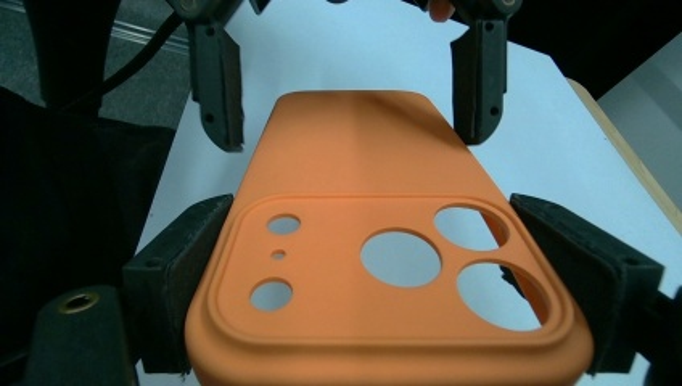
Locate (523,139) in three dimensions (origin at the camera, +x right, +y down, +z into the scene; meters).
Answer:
(0.200, -0.058, 0.380)

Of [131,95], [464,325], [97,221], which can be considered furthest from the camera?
[131,95]

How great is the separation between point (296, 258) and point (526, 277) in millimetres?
47

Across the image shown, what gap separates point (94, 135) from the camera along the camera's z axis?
314 mm

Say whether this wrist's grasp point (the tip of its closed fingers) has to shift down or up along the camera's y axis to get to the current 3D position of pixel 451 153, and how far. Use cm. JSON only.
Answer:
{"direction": "up", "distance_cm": 1.9}

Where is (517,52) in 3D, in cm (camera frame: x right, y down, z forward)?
(27.4, -21.8, 53.9)

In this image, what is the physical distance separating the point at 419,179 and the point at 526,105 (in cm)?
41.4

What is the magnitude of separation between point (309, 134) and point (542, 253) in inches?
3.31

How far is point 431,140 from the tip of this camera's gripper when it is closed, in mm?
35

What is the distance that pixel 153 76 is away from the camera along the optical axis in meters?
1.108

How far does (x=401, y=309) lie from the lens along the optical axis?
0.062m

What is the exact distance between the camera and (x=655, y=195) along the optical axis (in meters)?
0.453

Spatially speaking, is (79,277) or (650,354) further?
(79,277)

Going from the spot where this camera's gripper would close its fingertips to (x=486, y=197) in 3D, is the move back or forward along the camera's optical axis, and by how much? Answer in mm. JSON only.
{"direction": "back", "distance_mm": 24}

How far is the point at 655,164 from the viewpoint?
1.300 meters

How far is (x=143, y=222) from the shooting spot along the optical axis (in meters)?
0.282

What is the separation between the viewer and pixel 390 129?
134 mm

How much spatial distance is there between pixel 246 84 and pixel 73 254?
6.59 inches

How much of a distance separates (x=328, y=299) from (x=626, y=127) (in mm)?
1800

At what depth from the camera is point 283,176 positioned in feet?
0.317

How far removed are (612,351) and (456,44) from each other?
11.3 centimetres

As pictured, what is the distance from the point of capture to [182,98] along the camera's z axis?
1.095 meters

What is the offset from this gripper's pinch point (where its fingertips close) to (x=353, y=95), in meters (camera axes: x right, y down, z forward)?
(-0.002, -0.055, 0.064)

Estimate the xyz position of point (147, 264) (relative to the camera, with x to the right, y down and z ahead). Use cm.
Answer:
(-3.4, 1.3, 6.0)

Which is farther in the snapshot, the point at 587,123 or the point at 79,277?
the point at 587,123

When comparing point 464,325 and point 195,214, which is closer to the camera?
point 464,325

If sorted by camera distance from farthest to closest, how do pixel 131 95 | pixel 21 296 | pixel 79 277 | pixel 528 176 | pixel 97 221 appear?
pixel 131 95 → pixel 528 176 → pixel 97 221 → pixel 79 277 → pixel 21 296
